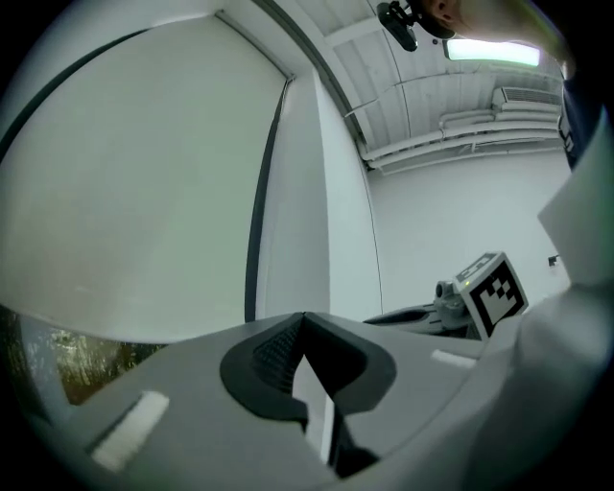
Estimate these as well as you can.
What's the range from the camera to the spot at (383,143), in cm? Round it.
160cm.
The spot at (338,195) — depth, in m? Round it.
0.39m.
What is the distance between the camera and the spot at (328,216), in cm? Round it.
31cm.
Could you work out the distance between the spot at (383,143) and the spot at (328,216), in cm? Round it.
211cm.
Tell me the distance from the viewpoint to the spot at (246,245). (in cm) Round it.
40cm.
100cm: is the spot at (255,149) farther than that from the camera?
No.
